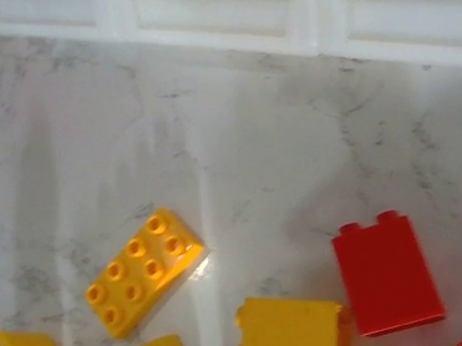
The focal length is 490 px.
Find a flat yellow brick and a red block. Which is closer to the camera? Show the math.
Flat yellow brick: at (141, 271), depth ~ 25.0 cm
Red block: at (386, 274), depth ~ 18.4 cm
Comparison: 18.4 < 25.0
Answer: red block
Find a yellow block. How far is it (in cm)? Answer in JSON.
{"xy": [290, 344], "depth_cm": 18.9}
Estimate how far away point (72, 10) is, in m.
0.294
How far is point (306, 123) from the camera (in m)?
0.254
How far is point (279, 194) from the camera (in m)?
0.246
